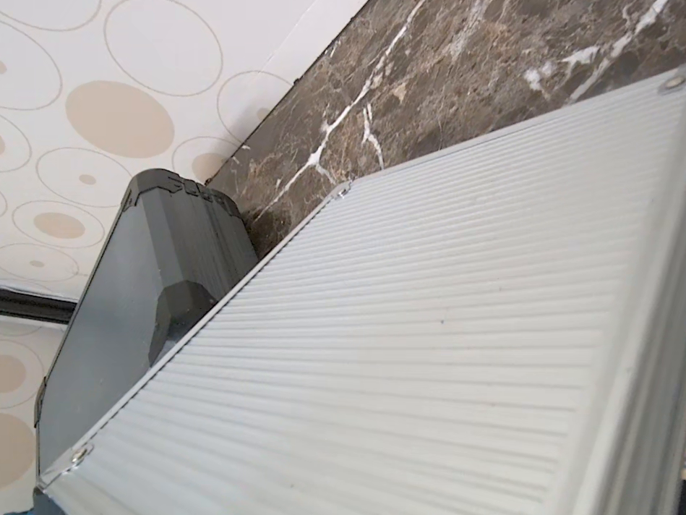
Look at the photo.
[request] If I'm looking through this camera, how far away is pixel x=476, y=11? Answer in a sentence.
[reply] The z-distance from the camera to pixel x=476, y=11 is 34.1 cm.
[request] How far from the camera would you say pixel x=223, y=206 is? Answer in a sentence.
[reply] The camera sees pixel x=223, y=206 at a depth of 50.7 cm.
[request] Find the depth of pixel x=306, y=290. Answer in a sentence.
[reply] From the look of it, pixel x=306, y=290 is 19.0 cm from the camera.
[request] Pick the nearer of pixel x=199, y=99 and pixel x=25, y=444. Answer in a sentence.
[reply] Out of pixel x=199, y=99 and pixel x=25, y=444, closest to the camera is pixel x=199, y=99.
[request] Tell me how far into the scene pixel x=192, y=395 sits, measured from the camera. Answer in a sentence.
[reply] Relative to the camera, pixel x=192, y=395 sits at a depth of 17.7 cm.
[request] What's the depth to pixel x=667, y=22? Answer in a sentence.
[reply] Pixel x=667, y=22 sits 23.4 cm from the camera.
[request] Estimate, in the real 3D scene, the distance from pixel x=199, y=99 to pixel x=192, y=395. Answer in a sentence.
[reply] In the real scene, pixel x=199, y=99 and pixel x=192, y=395 are separated by 46.2 cm, point to point.
